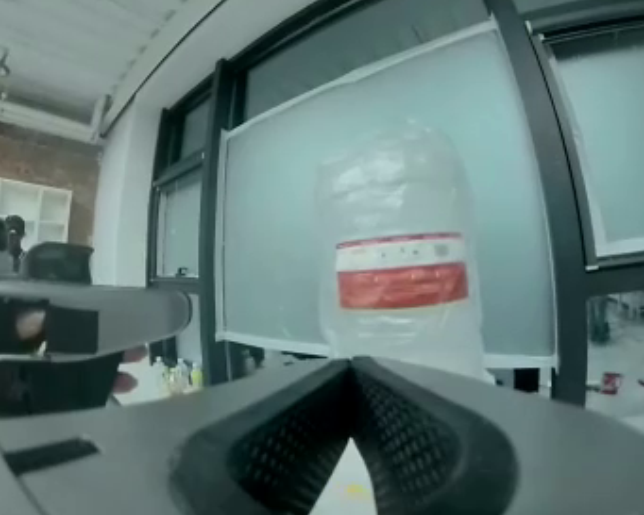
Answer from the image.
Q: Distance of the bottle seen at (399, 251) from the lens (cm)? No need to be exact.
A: Around 36cm.
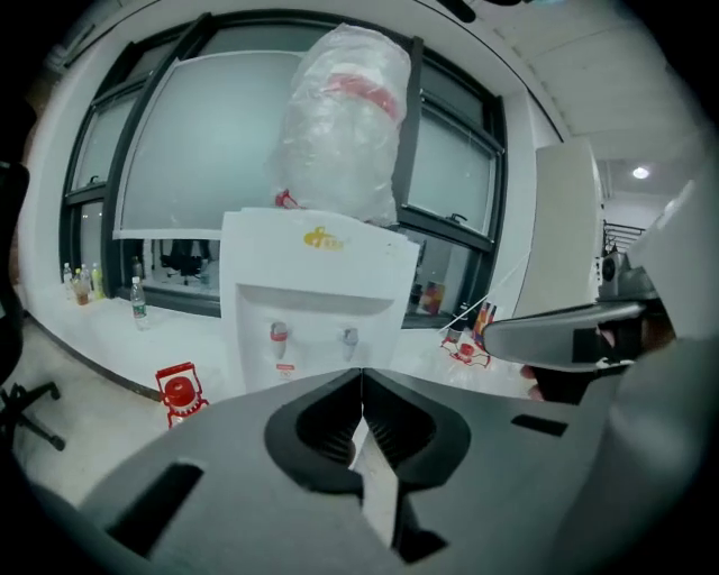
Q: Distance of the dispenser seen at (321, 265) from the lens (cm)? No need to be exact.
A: Around 22cm.
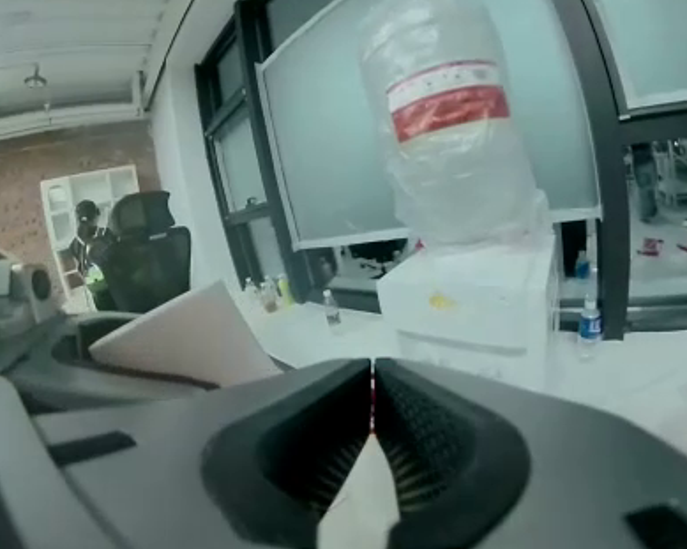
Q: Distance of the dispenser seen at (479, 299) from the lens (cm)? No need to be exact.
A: Around 36cm.
